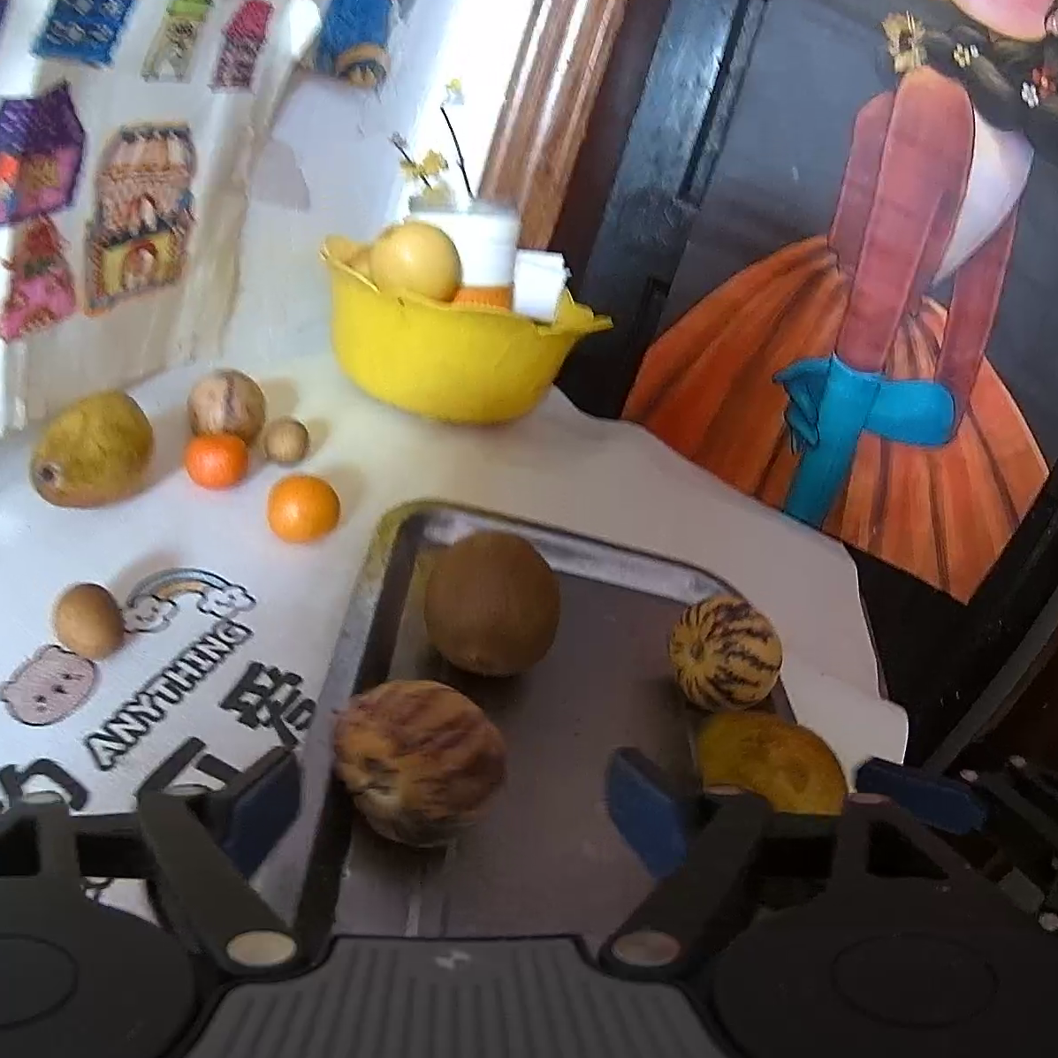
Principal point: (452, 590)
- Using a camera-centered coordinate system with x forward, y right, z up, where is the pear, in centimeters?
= (26.1, -16.4, 7.0)
